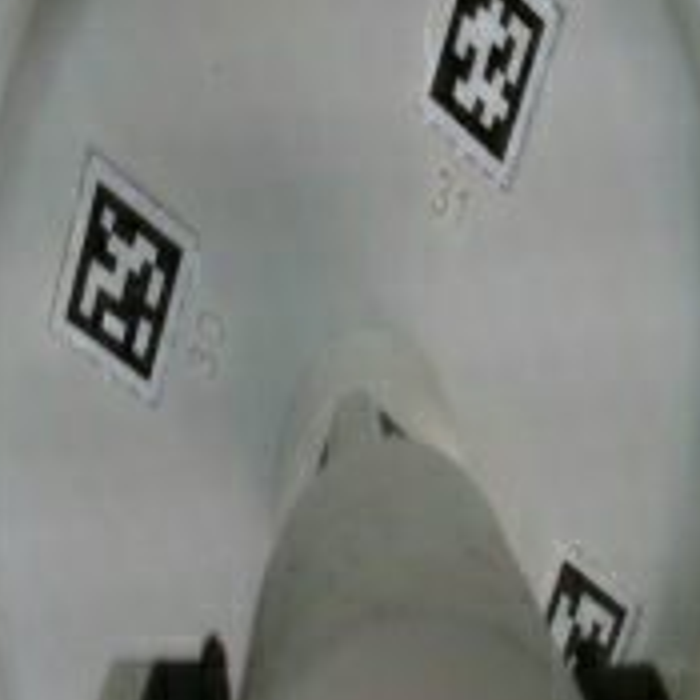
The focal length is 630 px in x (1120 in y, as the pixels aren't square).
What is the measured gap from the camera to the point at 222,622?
16.3 centimetres

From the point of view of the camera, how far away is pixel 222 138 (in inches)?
5.79

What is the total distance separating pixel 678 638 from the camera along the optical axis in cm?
16.9

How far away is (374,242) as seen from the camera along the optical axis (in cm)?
15.3

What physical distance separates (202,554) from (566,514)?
0.095m

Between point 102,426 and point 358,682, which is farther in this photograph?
point 102,426

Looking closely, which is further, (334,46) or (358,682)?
(334,46)

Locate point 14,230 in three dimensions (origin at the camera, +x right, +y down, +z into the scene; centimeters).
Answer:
(-7.7, -1.5, 14.7)

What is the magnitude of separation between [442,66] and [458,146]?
11mm

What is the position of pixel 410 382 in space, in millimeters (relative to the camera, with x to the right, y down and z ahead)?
(14, 4, 147)

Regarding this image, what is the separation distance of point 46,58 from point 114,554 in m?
0.068

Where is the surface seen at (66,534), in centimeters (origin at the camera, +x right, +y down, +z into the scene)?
(-7.0, 2.6, 15.8)

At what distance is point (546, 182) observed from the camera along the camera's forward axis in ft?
0.502

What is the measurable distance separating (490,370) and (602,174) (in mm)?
38

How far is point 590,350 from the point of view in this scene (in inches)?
6.27

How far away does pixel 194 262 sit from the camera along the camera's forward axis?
0.151m

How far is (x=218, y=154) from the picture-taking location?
14.7cm

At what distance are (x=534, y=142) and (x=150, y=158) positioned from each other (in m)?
0.090

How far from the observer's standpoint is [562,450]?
16.2 centimetres

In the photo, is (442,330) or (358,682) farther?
(442,330)

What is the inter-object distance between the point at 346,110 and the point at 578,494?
8.2cm
